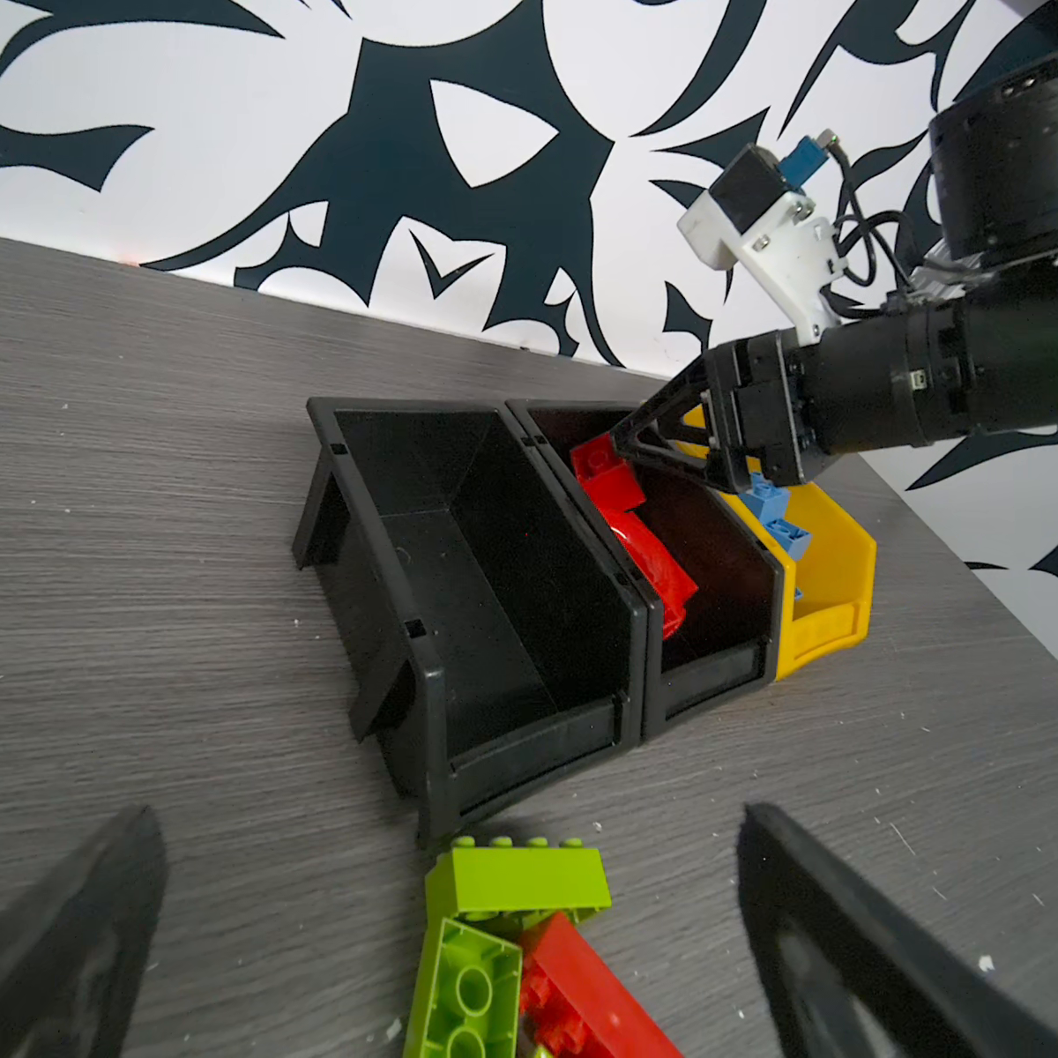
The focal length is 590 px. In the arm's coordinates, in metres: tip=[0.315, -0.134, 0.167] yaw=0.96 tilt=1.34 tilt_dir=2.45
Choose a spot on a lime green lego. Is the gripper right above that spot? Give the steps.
Lime green lego: pixel (465, 1011)
Going straight down, the gripper lands at: (268, 1048)
Error right in the image: about 0.059 m
Error up in the image: about 0.008 m
Image right, in the arm's axes = (cos(yaw), sin(yaw)) = (cos(0.96), sin(0.96)) = (0.574, 0.819)
Image up, in the arm's axes = (-sin(yaw), cos(yaw)) = (-0.819, 0.574)
Move = error right * image right + error up * image up = 0.059 * (0.574, 0.819) + 0.008 * (-0.819, 0.574) = (0.027, 0.053) m
Target = tip + move = (0.315, -0.134) + (0.027, 0.053) = (0.342, -0.081) m
Distance to move = sqrt(0.027^2 + 0.053^2) = 0.059 m
Lined up (within 0.02 m)? 0.059 >= 0.02, so no
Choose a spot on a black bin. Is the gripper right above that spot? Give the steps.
Black bin: pixel (488, 607)
Going straight down, the gripper lands at: (268, 1048)
Error right in the image: about 0.085 m
Error up in the image: about 0.185 m
Image right, in the arm's axes = (cos(yaw), sin(yaw)) = (cos(0.96), sin(0.96)) = (0.574, 0.819)
Image up, in the arm's axes = (-sin(yaw), cos(yaw)) = (-0.819, 0.574)
Move = error right * image right + error up * image up = 0.085 * (0.574, 0.819) + 0.185 * (-0.819, 0.574) = (-0.103, 0.176) m
Target = tip + move = (0.315, -0.134) + (-0.103, 0.176) = (0.212, 0.042) m
Distance to move = sqrt((-0.103)^2 + 0.176^2) = 0.204 m
Lined up (within 0.02 m)? 0.204 >= 0.02, so no
